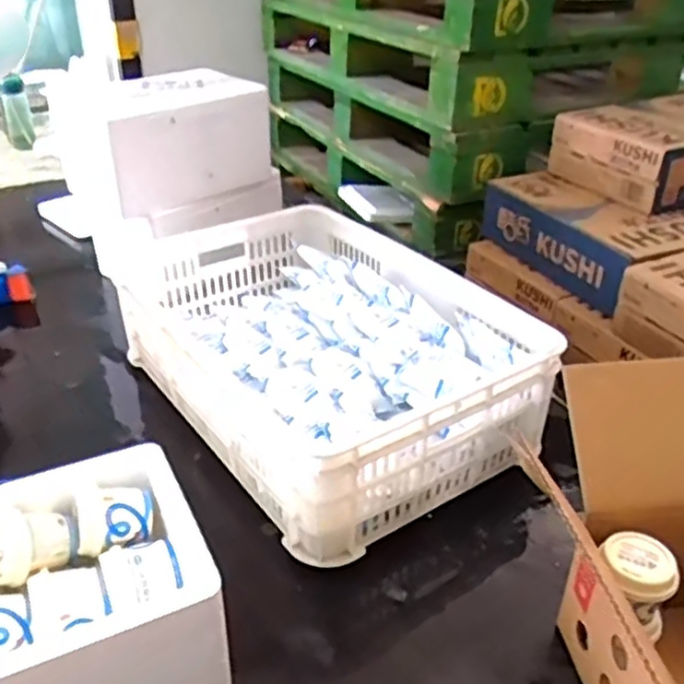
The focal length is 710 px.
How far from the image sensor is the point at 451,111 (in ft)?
4.594

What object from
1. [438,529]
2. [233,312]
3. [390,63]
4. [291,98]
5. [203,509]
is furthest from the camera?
[291,98]

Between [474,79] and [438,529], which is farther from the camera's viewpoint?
[474,79]

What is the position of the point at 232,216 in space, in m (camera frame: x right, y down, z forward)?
(-0.210, -0.242, 1.374)

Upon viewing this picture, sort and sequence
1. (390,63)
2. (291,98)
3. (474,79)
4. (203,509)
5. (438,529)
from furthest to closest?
(291,98), (390,63), (474,79), (203,509), (438,529)

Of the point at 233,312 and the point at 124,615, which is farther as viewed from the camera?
the point at 233,312

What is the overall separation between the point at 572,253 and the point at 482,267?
0.677ft

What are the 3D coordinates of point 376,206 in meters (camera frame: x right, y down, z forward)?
(0.081, -0.320, 1.682)

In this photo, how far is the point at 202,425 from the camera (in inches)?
38.73

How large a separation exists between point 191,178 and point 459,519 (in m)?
0.773

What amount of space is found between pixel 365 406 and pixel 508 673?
36.8cm

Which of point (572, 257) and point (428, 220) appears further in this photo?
point (428, 220)

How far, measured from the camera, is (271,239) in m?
1.242

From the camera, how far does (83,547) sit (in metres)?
0.707

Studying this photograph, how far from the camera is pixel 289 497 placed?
802 millimetres

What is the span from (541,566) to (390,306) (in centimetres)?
44.2

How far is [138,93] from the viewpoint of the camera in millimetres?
1295

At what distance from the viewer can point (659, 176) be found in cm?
122.7

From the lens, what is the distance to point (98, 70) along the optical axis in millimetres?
2176

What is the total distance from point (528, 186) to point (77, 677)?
1.112 metres

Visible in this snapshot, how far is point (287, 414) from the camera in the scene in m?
0.925

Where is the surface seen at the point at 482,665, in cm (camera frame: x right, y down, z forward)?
(14.2, 32.6, 72.0)

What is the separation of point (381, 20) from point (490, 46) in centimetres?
30.0
